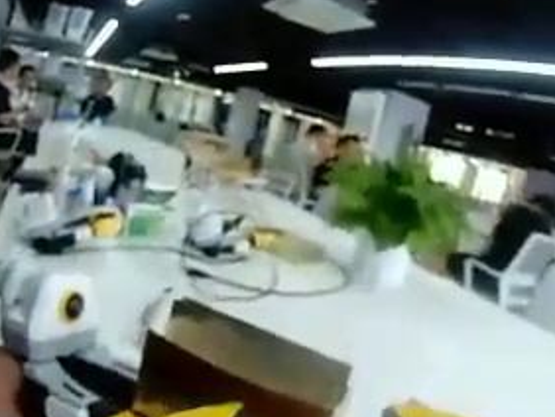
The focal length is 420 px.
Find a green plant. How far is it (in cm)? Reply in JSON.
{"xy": [396, 201], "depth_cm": 90.8}
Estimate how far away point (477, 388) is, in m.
0.58
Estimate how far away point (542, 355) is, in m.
0.78
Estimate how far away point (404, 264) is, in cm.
103.0
